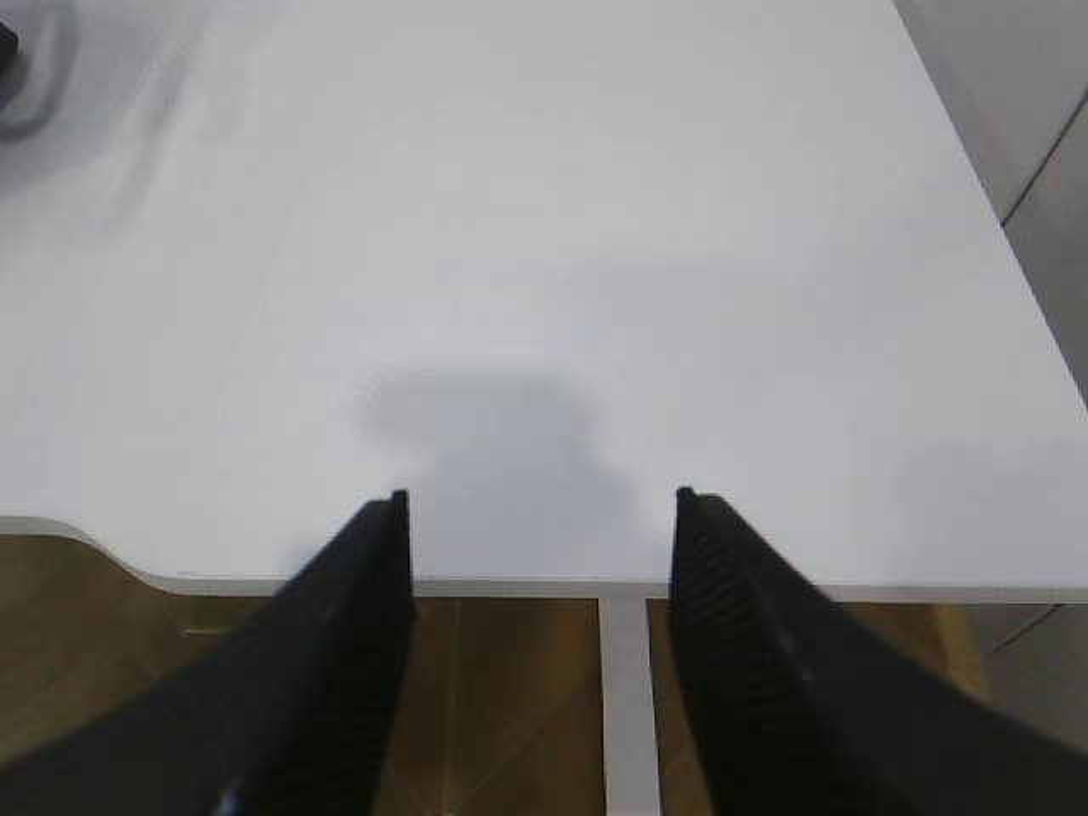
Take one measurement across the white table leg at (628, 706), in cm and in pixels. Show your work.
Actual size ≈ 6.0 cm
Endpoints: (604, 708), (653, 705)
Size in pixels = sqrt((653 - 604)^2 + (708 - 705)^2) = 49 px
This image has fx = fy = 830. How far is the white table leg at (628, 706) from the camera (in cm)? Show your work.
Depth = focal length * actual size / size in pixels = 830 * 6.0 / 49 = 101.6 cm
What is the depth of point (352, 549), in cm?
9.8
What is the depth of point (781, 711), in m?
0.077
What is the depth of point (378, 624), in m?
0.099
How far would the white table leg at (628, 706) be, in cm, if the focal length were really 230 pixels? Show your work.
Depth = focal length * actual size / size in pixels = 230 * 6.0 / 49 = 28.2 cm
